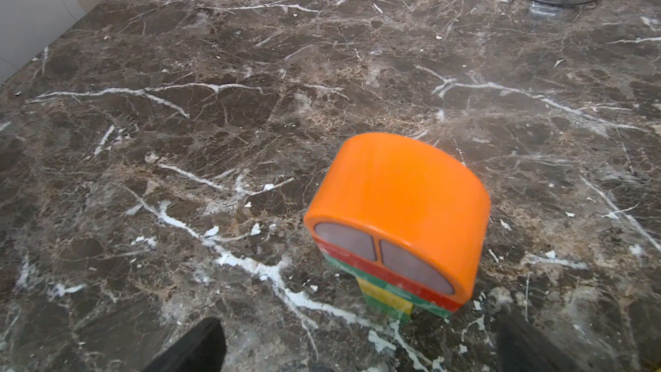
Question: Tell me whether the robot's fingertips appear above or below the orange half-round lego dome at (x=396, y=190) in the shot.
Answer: below

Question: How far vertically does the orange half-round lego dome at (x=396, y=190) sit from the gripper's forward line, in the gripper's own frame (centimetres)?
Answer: up by 4.3 cm

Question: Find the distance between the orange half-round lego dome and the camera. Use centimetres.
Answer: 8.6 cm

